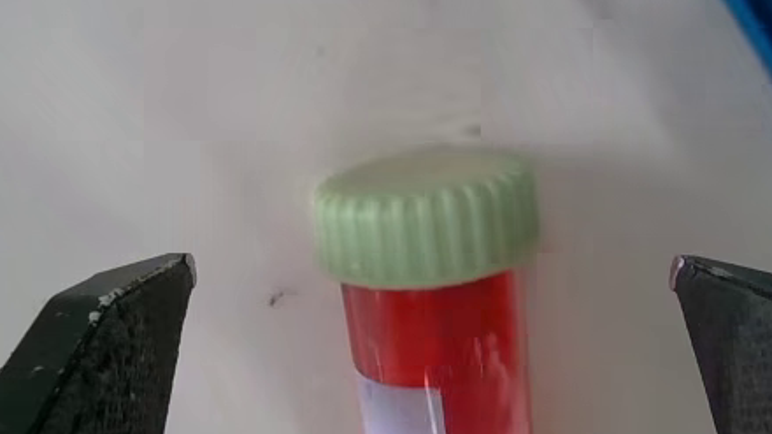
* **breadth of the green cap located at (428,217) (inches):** 1.4
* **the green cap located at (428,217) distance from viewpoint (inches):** 3.9
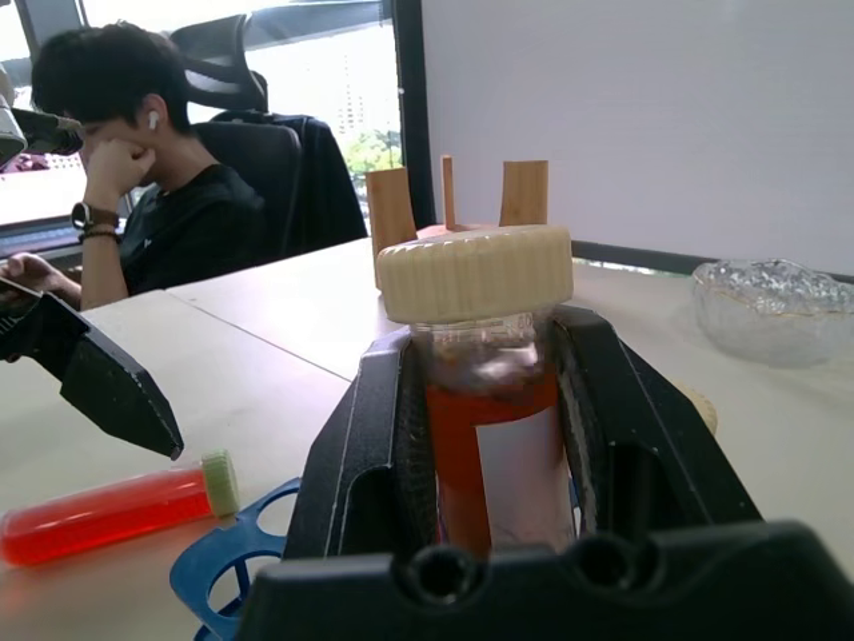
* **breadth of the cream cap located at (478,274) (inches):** 0.5
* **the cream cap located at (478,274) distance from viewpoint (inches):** 3.1
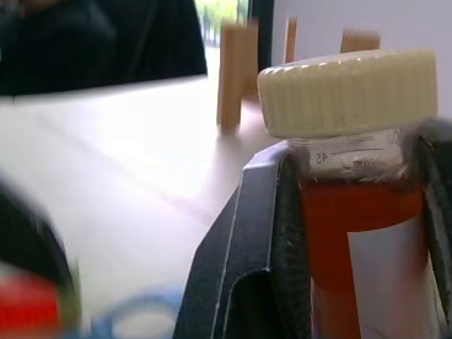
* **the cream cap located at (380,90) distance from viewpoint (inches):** 3.2
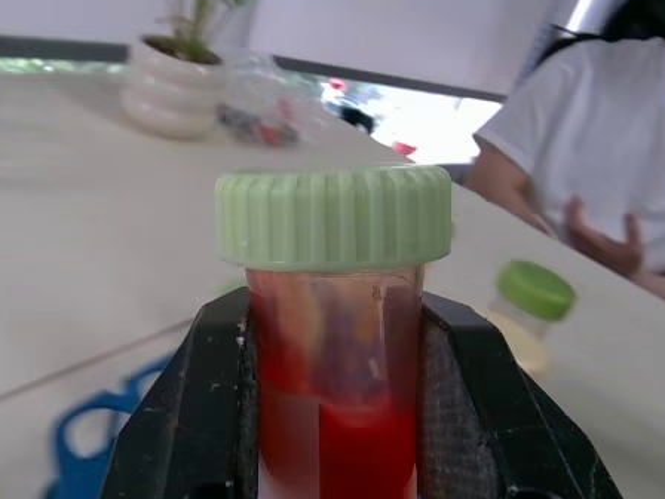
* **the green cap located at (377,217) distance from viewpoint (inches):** 2.9
